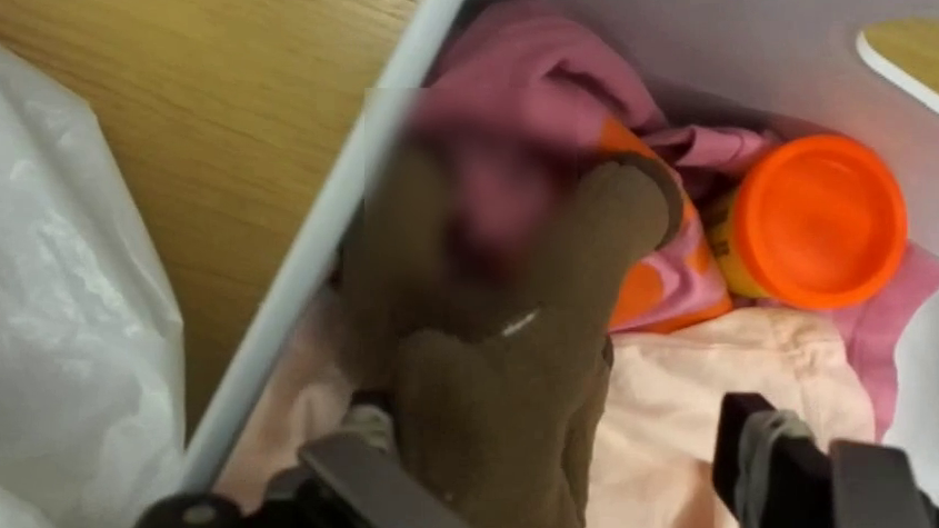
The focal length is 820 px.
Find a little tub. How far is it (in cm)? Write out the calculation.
Pixel: (822, 221)
Edges: (807, 136), (807, 309)
Apparent size = 309 − 136 = 173 px
Actual size ≈ 5.0 cm
Distance = focal length × actual size / apparent size = 820 × 5.0 / 173 = 23.7 cm
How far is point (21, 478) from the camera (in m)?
0.209
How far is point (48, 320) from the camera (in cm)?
21.5
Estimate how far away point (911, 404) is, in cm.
31.7
